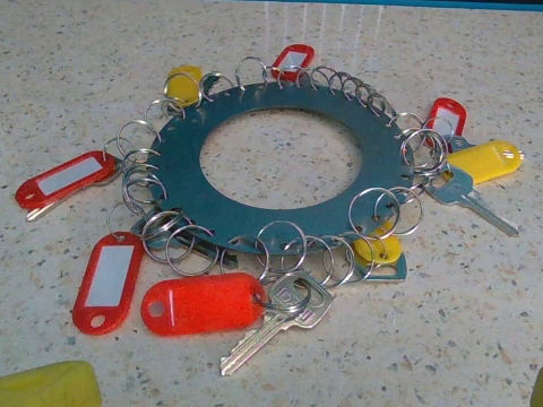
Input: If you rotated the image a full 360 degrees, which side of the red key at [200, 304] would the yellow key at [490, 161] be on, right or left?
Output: right
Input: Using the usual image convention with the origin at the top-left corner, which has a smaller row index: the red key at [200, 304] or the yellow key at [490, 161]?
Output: the yellow key
